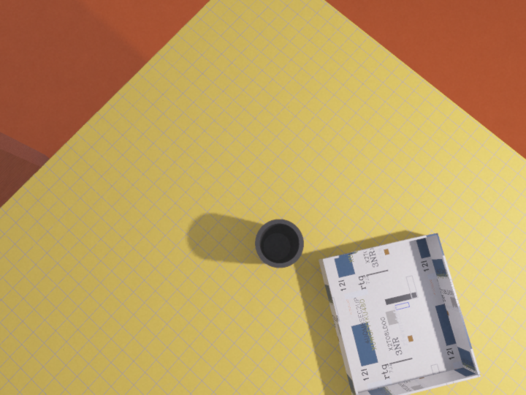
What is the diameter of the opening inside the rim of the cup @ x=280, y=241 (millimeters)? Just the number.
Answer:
41
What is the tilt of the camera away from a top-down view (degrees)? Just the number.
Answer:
10
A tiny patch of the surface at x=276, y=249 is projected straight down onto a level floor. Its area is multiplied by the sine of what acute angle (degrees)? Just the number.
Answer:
90
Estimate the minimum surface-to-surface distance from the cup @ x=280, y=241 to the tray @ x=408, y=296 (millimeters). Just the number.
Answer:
28
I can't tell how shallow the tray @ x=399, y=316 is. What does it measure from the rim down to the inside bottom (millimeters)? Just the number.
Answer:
32
